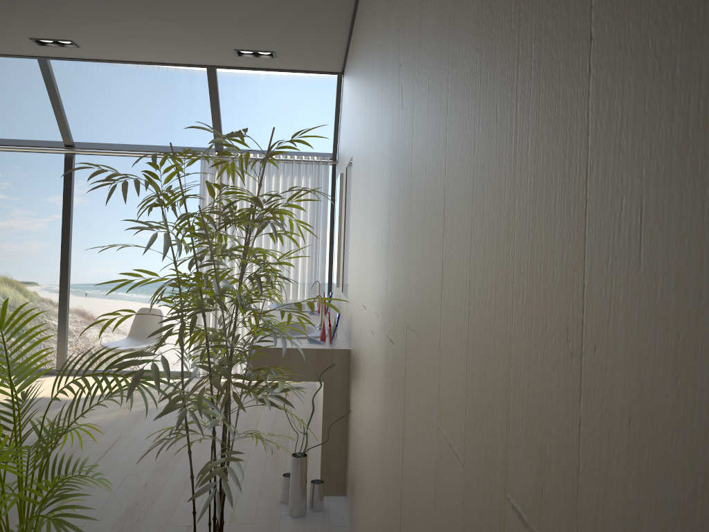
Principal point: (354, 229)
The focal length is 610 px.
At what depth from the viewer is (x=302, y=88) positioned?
52.6 ft

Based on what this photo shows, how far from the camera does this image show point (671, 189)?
0.39m

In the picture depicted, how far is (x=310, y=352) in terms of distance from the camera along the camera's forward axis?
127 inches

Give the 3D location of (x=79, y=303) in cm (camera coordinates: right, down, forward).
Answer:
(-670, 182, 1497)

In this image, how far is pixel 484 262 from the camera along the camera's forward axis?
2.66 ft

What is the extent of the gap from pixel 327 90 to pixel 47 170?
7.11 m

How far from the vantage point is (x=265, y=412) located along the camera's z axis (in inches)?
185

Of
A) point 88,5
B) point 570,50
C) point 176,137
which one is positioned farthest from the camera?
point 176,137

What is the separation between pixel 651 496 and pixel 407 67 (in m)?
1.29

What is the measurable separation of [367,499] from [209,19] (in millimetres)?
3126

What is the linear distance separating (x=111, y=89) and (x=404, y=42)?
15.3 metres

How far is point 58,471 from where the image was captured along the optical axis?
7.10 ft

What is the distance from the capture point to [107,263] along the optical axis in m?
15.2

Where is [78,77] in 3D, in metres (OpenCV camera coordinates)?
(-6.72, -3.68, 14.93)

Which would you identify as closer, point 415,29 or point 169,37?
point 415,29

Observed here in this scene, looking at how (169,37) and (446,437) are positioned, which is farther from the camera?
(169,37)

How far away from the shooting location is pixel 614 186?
47 centimetres

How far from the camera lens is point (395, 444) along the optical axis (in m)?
1.53

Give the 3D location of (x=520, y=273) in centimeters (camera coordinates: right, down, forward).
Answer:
(18, 5, 67)

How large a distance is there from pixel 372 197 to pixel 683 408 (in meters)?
1.97

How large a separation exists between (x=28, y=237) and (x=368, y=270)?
1424cm

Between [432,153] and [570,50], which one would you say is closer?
[570,50]

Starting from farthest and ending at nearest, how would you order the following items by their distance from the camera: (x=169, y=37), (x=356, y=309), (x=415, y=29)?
1. (x=169, y=37)
2. (x=356, y=309)
3. (x=415, y=29)
